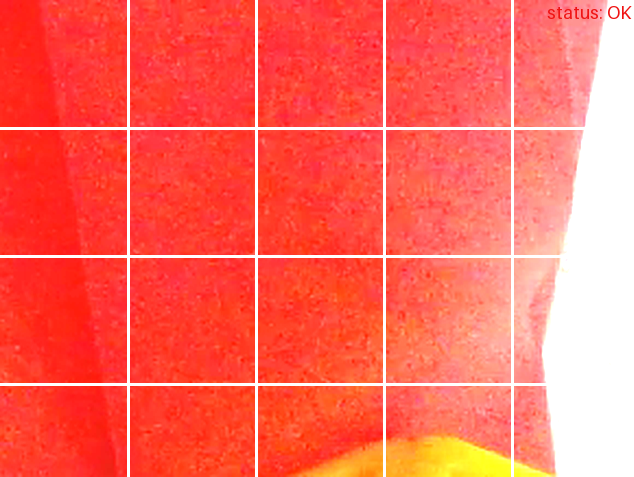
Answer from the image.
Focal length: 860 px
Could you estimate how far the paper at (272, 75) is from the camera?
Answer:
0.065 m.
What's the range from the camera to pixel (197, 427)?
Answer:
0.072 m.
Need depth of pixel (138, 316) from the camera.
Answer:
0.067 m.
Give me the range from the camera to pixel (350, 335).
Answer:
0.078 m.
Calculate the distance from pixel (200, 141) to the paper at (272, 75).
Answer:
0.007 m.
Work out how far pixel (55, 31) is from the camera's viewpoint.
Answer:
0.057 m.
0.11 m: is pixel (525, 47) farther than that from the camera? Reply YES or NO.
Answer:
NO.
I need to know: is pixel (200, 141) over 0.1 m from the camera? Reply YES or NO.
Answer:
NO.
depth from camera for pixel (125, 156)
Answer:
0.062 m.
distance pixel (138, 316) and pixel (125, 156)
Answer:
0.013 m.
